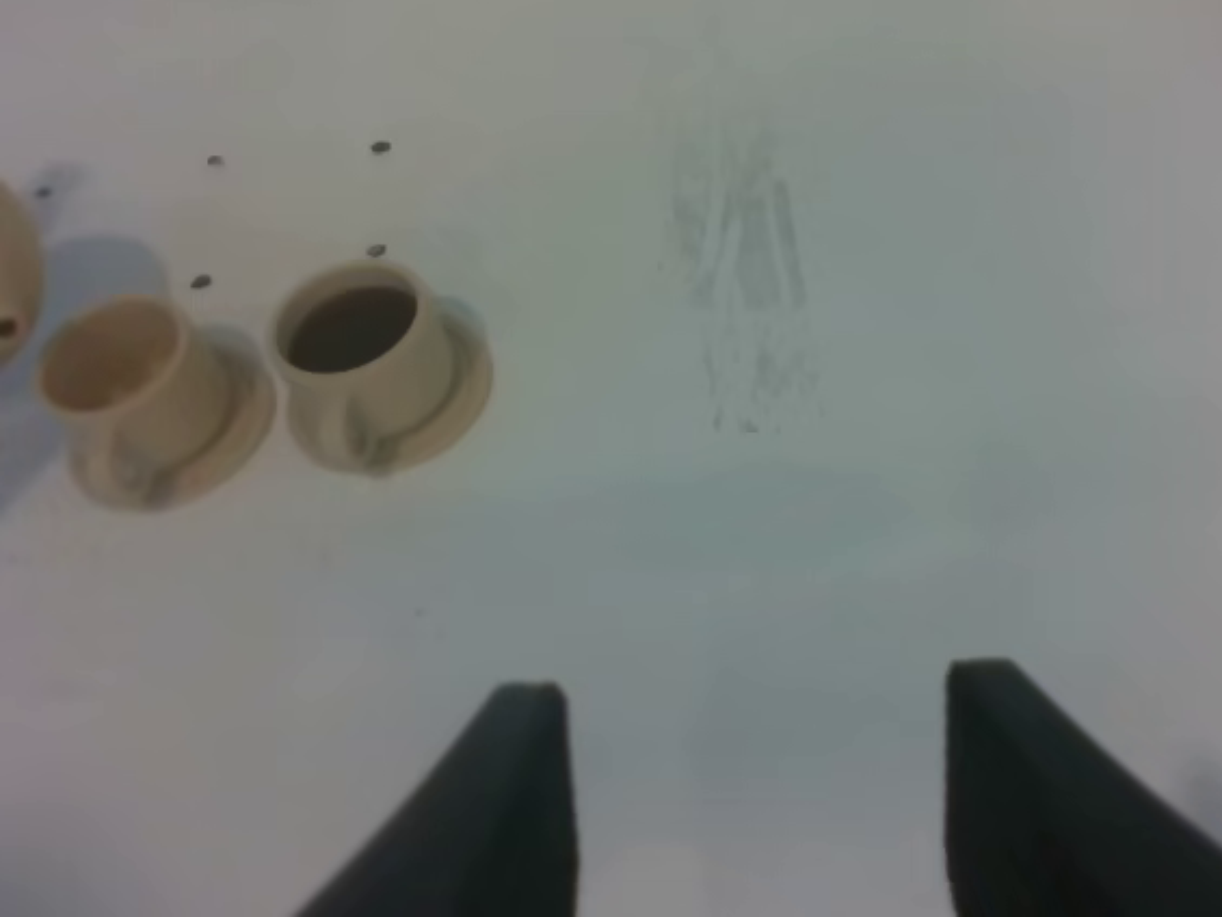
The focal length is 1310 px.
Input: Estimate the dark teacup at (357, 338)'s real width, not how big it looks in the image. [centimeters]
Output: About 5.9 centimeters.
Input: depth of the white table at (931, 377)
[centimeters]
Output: About 45.2 centimeters.
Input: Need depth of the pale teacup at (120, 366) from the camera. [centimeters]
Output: About 47.2 centimeters.
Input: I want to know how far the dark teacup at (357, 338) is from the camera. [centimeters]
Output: About 46.7 centimeters.
